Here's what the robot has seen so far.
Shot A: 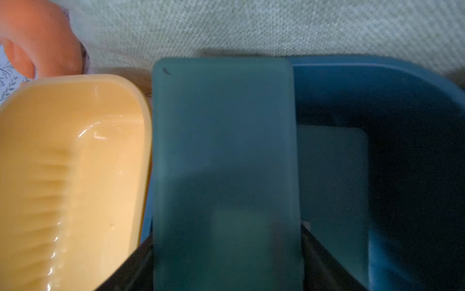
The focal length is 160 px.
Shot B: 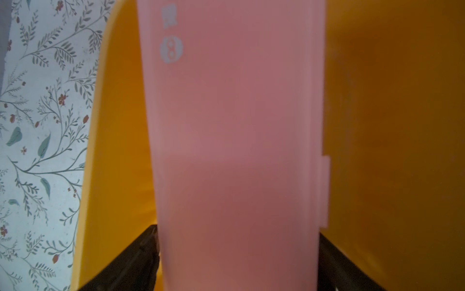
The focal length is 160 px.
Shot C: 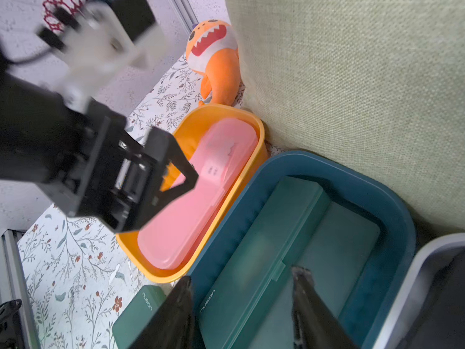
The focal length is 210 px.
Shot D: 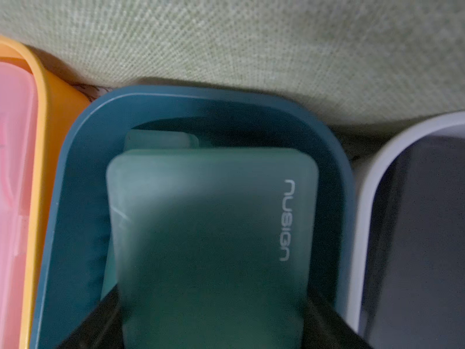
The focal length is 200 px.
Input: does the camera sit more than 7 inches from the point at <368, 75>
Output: nope
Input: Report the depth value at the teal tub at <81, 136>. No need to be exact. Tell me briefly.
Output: Approximately 4 inches.
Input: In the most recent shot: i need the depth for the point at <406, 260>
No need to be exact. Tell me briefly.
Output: It's 4 inches away.
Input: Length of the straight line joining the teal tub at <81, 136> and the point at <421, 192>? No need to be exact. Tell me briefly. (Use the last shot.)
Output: Estimated: 8 inches.
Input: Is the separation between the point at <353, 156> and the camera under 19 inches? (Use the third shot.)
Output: yep
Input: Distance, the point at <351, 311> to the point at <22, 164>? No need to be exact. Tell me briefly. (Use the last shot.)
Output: Close to 8 inches.
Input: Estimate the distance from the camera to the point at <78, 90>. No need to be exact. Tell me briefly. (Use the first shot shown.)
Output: The point at <78, 90> sits about 6 inches away.
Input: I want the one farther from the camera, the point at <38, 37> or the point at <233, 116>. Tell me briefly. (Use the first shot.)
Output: That's the point at <38, 37>.
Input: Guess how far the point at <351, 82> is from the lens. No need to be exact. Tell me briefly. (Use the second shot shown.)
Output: Looks like 4 inches.
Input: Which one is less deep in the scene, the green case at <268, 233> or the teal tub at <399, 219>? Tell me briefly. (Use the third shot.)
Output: The teal tub is nearer the lens.
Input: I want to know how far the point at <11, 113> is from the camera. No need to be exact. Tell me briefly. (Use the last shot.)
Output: Maybe 5 inches.
